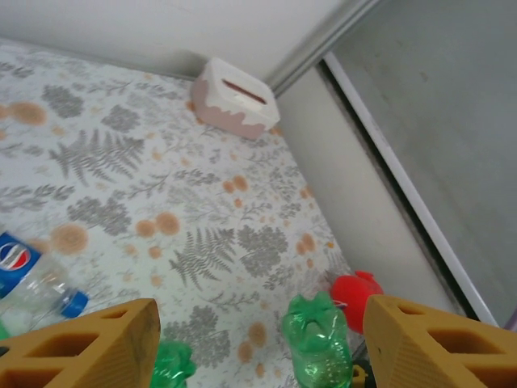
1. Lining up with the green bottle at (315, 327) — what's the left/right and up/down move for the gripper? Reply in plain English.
The move is 5.0 cm to the right and 15.6 cm down.
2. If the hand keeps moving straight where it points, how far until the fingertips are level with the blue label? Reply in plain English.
The blue label: 18.2 cm.
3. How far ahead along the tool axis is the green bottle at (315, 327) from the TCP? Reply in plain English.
13.5 cm or so.
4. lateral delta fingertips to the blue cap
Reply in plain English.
Around 20.5 cm to the left.
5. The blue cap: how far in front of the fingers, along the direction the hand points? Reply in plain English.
18.7 cm forward.
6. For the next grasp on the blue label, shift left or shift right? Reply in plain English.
It's left for the blue label.
